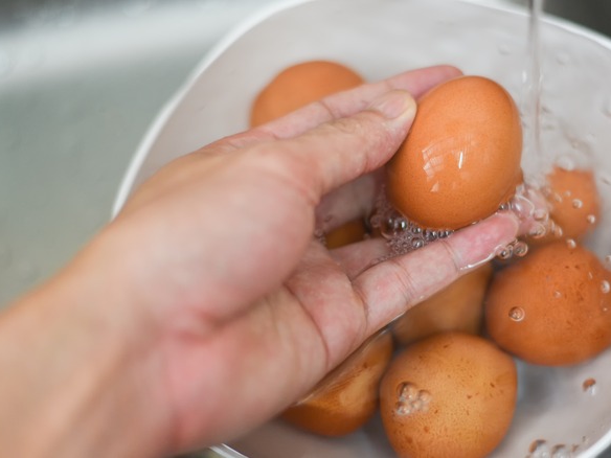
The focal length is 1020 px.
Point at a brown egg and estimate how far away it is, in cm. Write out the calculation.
Position in the image: (457, 155)
Edge pixels: (420, 225), (496, 83)
Size in pixels = sqrt((496 - 420)^2 + (225 - 83)^2) = 161 px
Real size: about 5.4 cm
Depth = focal length * real size / size in pixels = 1020 * 5.4 / 161 = 34.2 cm
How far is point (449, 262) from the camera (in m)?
0.362
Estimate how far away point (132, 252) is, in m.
0.296
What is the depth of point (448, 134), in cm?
33.6
